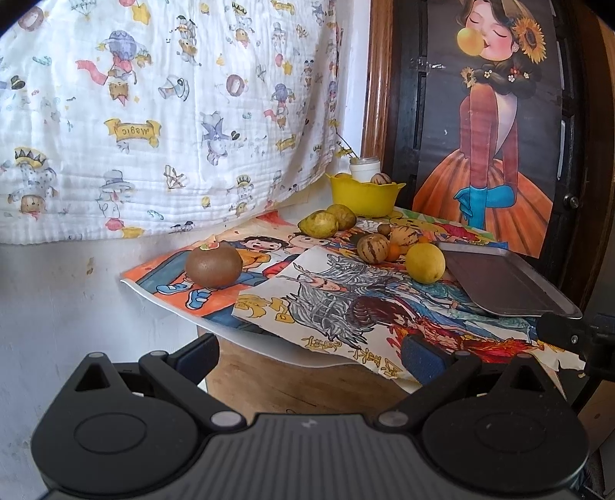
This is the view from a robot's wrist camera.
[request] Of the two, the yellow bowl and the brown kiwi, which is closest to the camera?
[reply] the brown kiwi
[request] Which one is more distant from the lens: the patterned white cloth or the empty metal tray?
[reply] the empty metal tray
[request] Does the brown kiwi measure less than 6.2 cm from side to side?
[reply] yes
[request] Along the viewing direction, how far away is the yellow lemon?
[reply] 35.6 cm
